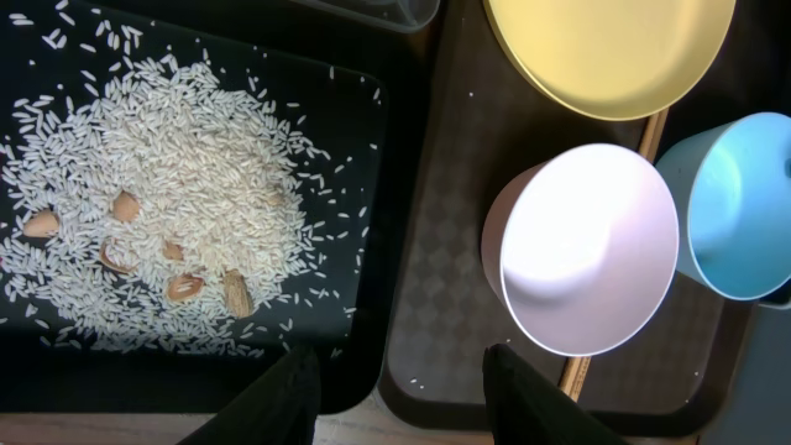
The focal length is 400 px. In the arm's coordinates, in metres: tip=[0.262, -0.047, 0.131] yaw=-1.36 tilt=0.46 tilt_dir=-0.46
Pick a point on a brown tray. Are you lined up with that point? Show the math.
Brown tray: at (658, 382)
Going straight down, the gripper lands at: (324, 257)
Gap right in the image ≈ 0.256 m
Gap up in the image ≈ -0.110 m
Image right, in the arm's axes = (cos(yaw), sin(yaw)) = (cos(-1.36), sin(-1.36)) = (0.209, -0.978)
Image up, in the arm's axes = (-sin(yaw), cos(yaw)) = (0.978, 0.209)
Move = gap right × image right + gap up × image up = 0.256 × (0.209, -0.978) + (-0.110) × (0.978, 0.209) = (-0.054, -0.273) m
Target = tip + move = (0.262, -0.047) + (-0.054, -0.273) = (0.208, -0.320) m
Distance to move = √((-0.054)² + (-0.273)²) = 0.278 m
Lined up (within 0.02 m)? 0.278 ≥ 0.02, so no
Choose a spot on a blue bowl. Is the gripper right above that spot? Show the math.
Blue bowl: at (723, 168)
Going straight down, the gripper lands at: (324, 257)
Gap right in the image ≈ 0.297 m
Gap up in the image ≈ 0.056 m
Image right, in the arm's axes = (cos(yaw), sin(yaw)) = (cos(-1.36), sin(-1.36)) = (0.209, -0.978)
Image up, in the arm's axes = (-sin(yaw), cos(yaw)) = (0.978, 0.209)
Move = gap right × image right + gap up × image up = 0.297 × (0.209, -0.978) + 0.056 × (0.978, 0.209) = (0.117, -0.279) m
Target = tip + move = (0.262, -0.047) + (0.117, -0.279) = (0.379, -0.326) m
Distance to move = √(0.117² + (-0.279)²) = 0.303 m
Lined up (within 0.02 m)? 0.303 ≥ 0.02, so no
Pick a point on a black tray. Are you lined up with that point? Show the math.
Black tray: at (67, 381)
Going straight down, the gripper lands at: (324, 257)
Gap right in the image ≈ -0.120 m
Gap up in the image ≈ -0.050 m
Image right, in the arm's axes = (cos(yaw), sin(yaw)) = (cos(-1.36), sin(-1.36)) = (0.209, -0.978)
Image up, in the arm's axes = (-sin(yaw), cos(yaw)) = (0.978, 0.209)
Move = gap right × image right + gap up × image up = -0.120 × (0.209, -0.978) + (-0.050) × (0.978, 0.209) = (-0.074, 0.107) m
Target = tip + move = (0.262, -0.047) + (-0.074, 0.107) = (0.188, 0.060) m
Distance to move = √((-0.074)² + 0.107²) = 0.130 m
Lined up (within 0.02 m)? 0.130 ≥ 0.02, so no
